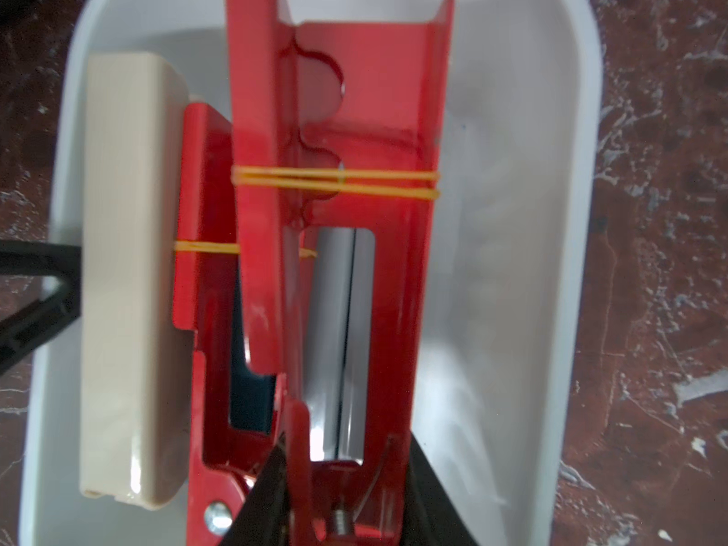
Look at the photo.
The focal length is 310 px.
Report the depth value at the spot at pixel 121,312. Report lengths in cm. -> 9.2 cm.
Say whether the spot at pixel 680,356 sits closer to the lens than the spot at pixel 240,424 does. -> Nope.
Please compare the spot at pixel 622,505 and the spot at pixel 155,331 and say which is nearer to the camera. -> The spot at pixel 155,331.
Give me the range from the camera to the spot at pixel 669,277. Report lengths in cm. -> 14.6 cm.
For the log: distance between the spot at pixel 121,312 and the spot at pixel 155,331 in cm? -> 1.2 cm.
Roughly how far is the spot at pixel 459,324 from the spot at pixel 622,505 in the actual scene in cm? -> 10.5 cm.
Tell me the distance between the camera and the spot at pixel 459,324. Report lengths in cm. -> 14.9 cm.
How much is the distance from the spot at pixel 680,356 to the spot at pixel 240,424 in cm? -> 18.9 cm.
